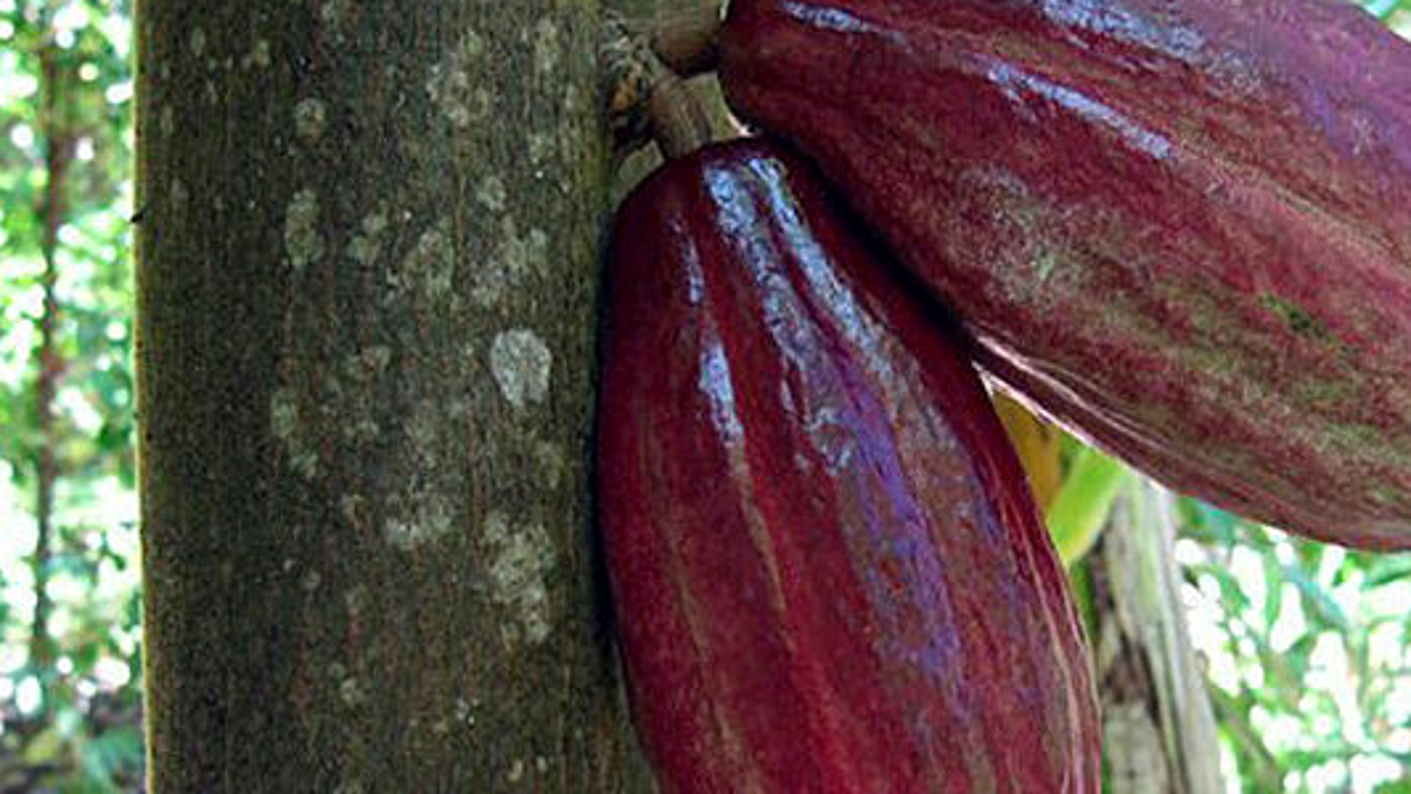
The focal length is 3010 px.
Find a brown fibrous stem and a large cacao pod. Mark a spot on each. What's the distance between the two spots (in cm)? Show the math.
Brown fibrous stem: at (652, 91), depth: about 56.6 cm
Large cacao pod: at (843, 604), depth: about 53.5 cm
Gap in the image plane: about 10.2 cm
Depth gap = 56.6 - 53.5 = 3.1 cm
Straight-line distance = sqrt(gap in the image plane^2 + depth gap^2) = sqrt(10.2^2 + 3.1^2) = 10.7 cm
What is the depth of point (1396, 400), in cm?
55.4
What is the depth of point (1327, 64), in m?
0.56
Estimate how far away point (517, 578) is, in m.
0.53
